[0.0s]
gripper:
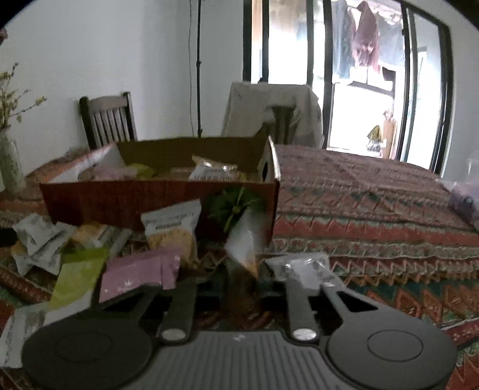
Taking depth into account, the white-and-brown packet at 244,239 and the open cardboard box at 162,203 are 120 millimetres apart.
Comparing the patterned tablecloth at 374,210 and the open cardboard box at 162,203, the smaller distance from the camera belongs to the open cardboard box.
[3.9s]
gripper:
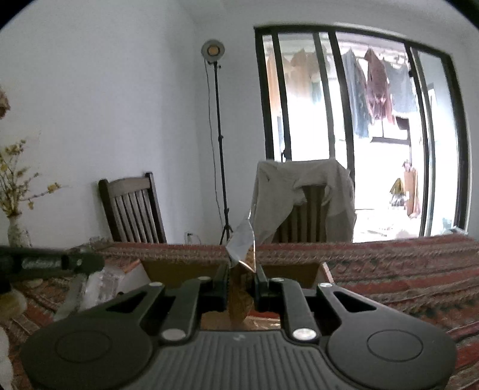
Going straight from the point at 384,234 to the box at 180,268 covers 2828 millimetres.
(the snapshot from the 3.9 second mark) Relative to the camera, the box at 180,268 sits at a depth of 381 millimetres.
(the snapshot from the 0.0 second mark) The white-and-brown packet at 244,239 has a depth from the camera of 131 millimetres.
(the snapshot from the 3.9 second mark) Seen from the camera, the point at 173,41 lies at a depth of 1277 millimetres.
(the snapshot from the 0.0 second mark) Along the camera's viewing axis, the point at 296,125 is 1068 millimetres out.
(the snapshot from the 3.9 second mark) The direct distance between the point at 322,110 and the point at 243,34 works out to 1061 millimetres.
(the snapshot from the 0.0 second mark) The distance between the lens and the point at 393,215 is 290 millimetres.
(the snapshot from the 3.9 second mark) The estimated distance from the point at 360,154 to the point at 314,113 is 1723 millimetres.
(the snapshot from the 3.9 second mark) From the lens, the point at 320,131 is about 1845 millimetres away.
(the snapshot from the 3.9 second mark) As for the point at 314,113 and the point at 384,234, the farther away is the point at 384,234.
